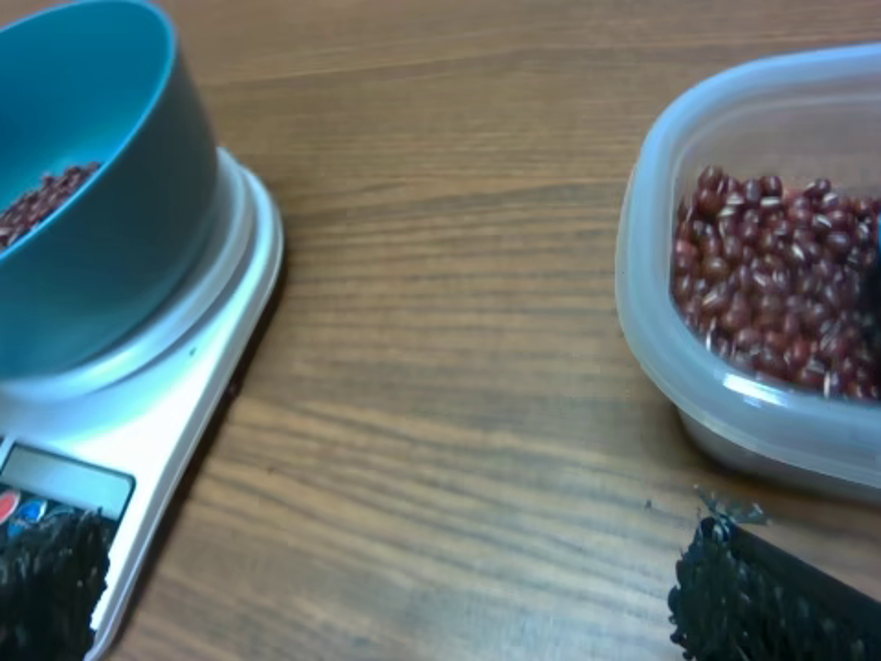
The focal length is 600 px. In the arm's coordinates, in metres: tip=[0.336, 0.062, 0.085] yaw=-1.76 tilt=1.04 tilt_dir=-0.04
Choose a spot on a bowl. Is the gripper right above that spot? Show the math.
Bowl: pixel (68, 92)
Going straight down, the gripper lands at: (482, 629)
Error right in the picture ≈ -0.168 m
Error up in the picture ≈ 0.218 m
Picture right, in the arm's axes = (cos(yaw), sin(yaw)) = (cos(-1.76), sin(-1.76)) = (-0.188, -0.982)
Picture up, in the arm's axes = (-sin(yaw), cos(yaw)) = (0.982, -0.188)
Move = error right × picture right + error up × picture up = -0.168 × (-0.188, -0.982) + 0.218 × (0.982, -0.188) = (0.246, 0.124) m
New position = tip + move = (0.336, 0.062) + (0.246, 0.124) = (0.582, 0.186) m
Distance to move = √(0.246² + 0.124²) = 0.275 m
Lined up (within 0.02 m)? 0.275 ≥ 0.02, so no
